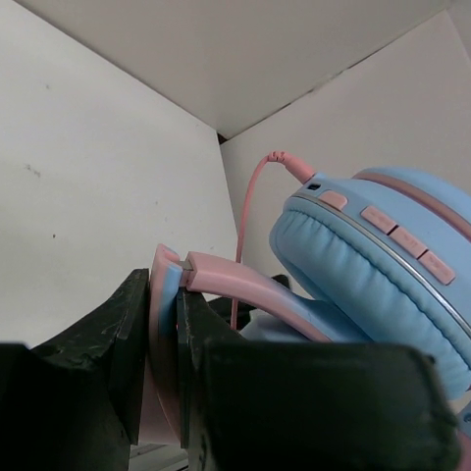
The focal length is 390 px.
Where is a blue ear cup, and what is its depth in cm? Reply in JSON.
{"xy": [340, 265], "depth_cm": 11.4}
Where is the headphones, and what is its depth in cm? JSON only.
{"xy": [389, 245], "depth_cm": 10.9}
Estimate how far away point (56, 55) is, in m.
0.67
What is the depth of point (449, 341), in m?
0.10
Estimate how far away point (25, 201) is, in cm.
52.6
